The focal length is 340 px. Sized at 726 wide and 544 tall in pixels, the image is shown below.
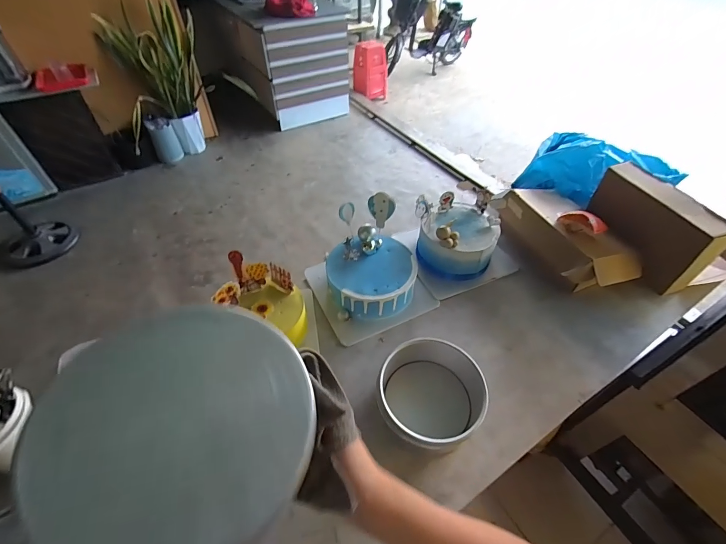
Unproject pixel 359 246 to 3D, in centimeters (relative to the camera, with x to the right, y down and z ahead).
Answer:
(-0.9, -6.5, 86.6)

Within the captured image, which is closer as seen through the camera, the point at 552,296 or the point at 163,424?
the point at 163,424

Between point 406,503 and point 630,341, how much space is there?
0.762m

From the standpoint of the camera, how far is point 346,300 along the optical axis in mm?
793

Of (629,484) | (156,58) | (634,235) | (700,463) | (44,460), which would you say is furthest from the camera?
(156,58)

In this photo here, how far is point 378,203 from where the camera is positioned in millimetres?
851

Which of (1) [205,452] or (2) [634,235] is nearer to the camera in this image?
(1) [205,452]

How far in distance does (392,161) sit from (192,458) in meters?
2.631

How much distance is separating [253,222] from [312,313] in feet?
5.034

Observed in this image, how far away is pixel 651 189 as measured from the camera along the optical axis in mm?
852

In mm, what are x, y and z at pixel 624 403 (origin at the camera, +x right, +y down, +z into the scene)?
(664, 332, 872)

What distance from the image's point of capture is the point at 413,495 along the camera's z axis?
314 millimetres

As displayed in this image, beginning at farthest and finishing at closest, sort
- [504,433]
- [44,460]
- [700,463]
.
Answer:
[700,463] > [504,433] > [44,460]

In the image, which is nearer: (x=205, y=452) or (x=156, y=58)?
(x=205, y=452)

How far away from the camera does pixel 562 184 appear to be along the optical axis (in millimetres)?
1030

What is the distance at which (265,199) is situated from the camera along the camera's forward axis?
2.333 meters

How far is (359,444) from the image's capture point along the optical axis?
1.037 feet

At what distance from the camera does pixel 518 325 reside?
0.827 m

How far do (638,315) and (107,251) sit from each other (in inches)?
97.41

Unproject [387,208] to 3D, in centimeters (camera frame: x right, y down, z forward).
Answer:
(6.2, -15.8, 85.4)

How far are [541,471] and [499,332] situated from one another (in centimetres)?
67.1

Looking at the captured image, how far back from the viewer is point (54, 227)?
2.076m
